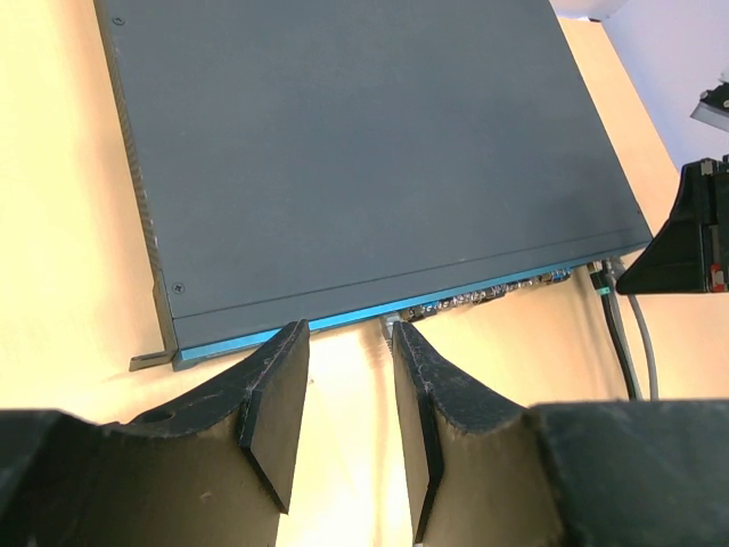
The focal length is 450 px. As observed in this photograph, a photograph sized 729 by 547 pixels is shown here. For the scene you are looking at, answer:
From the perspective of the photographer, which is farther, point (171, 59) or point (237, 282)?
point (171, 59)

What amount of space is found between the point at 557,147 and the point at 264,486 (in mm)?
404

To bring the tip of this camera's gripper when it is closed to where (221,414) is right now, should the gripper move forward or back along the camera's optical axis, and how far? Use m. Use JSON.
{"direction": "back", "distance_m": 0.076}

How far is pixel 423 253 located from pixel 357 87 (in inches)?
5.01

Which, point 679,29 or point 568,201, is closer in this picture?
point 568,201

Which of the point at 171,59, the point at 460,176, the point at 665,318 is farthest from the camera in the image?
the point at 665,318

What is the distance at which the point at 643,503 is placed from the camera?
30 mm

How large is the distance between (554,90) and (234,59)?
1.022ft

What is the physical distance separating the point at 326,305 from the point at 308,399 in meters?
0.065

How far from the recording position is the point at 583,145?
1.400 feet

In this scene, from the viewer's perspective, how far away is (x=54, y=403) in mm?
216

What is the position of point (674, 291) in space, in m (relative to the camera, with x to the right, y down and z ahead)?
(0.245, 0.009, 0.351)

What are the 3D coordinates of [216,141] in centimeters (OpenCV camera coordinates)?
(-8.6, -7.8, 25.2)

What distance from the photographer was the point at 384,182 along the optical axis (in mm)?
298

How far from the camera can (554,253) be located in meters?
0.357

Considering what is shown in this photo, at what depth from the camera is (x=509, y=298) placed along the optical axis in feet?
1.250

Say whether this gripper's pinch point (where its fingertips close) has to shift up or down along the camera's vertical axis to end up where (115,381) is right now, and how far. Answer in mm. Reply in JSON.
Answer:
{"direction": "down", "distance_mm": 37}

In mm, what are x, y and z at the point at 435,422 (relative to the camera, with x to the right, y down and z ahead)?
(10, 22, 68)

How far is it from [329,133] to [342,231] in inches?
2.72

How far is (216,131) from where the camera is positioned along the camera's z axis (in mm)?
254

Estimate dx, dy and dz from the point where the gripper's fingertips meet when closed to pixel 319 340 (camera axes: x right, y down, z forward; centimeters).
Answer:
(-2.6, 2.3, 14.1)

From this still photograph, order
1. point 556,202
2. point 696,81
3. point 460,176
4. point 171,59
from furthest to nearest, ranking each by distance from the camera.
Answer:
point 696,81, point 556,202, point 460,176, point 171,59

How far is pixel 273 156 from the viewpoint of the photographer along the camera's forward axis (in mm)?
266

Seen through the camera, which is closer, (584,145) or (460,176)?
(460,176)

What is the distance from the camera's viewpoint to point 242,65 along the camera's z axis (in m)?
0.274

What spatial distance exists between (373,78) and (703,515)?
33.5cm

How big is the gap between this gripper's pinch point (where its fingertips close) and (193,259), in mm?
116
